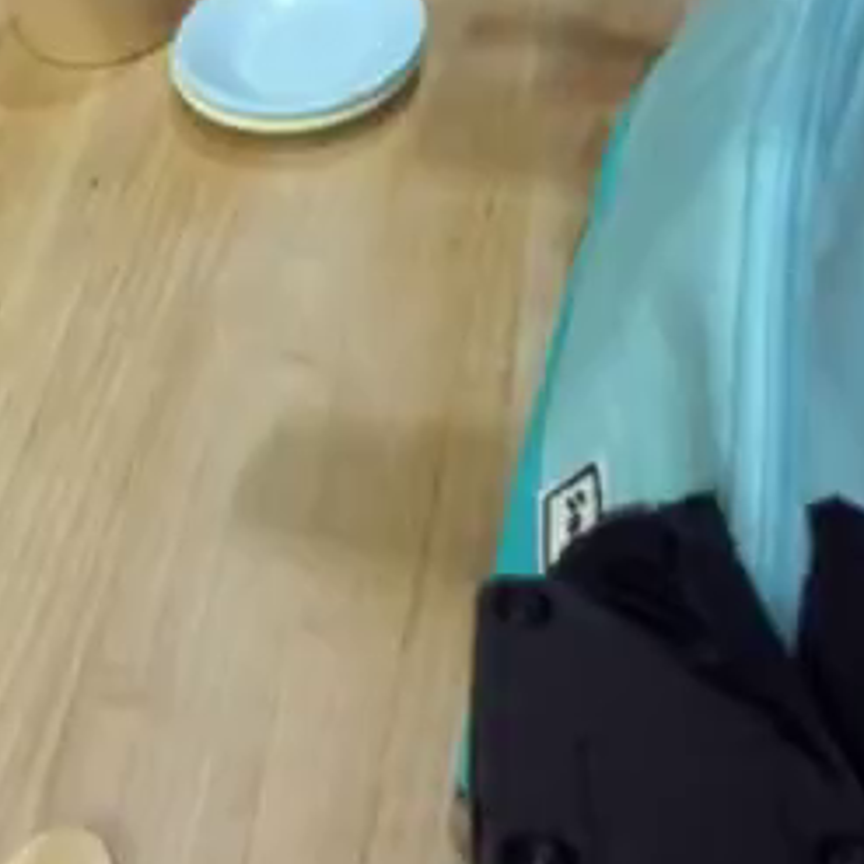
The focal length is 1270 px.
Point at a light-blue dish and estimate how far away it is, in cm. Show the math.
Location: (302, 36)
Edge pixels: (180, 38), (421, 38)
Size in the image = 421 - 180 = 241 px
True size ≈ 7.7 cm
Distance = focal length · true size / size in the image = 1270 · 7.7 / 241 = 40.6 cm
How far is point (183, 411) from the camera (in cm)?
32.7
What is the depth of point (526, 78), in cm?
39.7
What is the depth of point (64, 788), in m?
0.27
